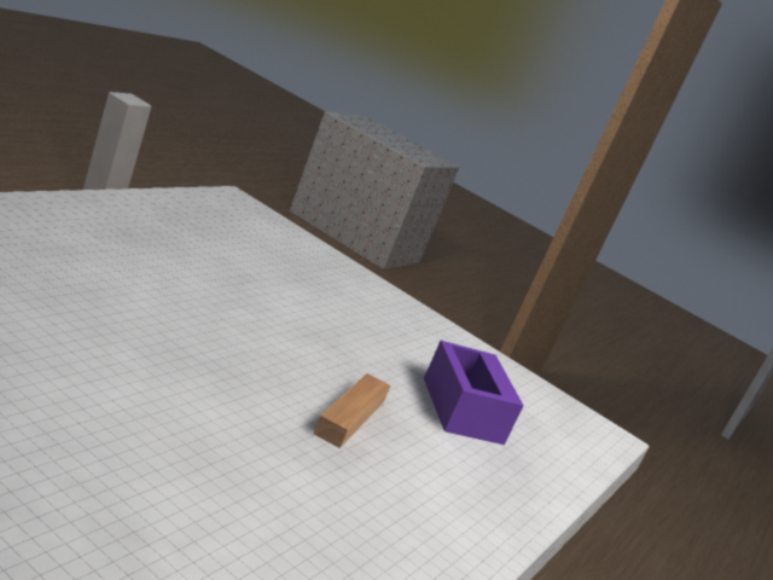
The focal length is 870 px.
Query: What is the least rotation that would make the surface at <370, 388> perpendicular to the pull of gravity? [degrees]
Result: 0
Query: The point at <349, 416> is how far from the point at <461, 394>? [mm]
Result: 94
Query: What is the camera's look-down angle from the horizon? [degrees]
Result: 21
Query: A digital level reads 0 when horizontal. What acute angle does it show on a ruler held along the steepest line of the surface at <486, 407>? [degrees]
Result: 90
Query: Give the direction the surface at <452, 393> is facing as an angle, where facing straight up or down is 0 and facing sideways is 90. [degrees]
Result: 90
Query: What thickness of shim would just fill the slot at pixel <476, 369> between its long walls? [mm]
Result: 26
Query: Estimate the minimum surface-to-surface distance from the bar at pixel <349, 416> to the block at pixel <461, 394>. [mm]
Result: 45
